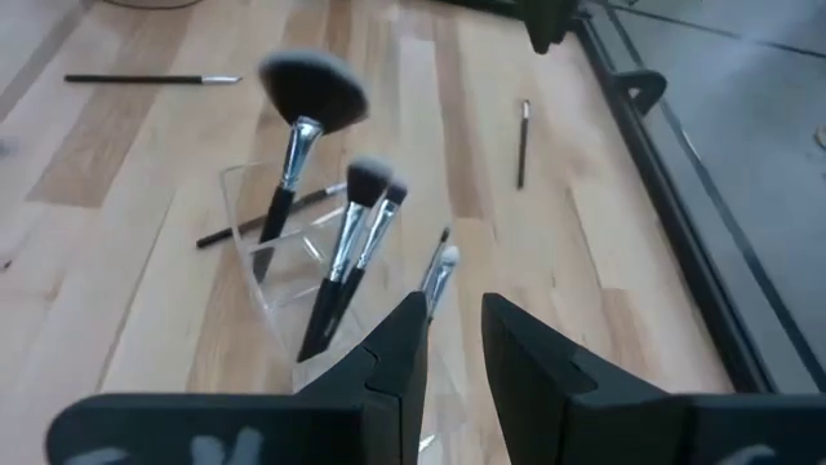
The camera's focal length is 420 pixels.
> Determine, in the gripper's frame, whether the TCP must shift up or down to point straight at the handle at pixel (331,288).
Go down.
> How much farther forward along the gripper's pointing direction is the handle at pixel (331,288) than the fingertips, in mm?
It's 113 mm.
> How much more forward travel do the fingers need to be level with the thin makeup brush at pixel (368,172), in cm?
Still 12.6 cm.
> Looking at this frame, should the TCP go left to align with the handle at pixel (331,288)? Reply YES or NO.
YES
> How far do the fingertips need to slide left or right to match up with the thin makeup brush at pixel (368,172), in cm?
Close to 3.5 cm left.
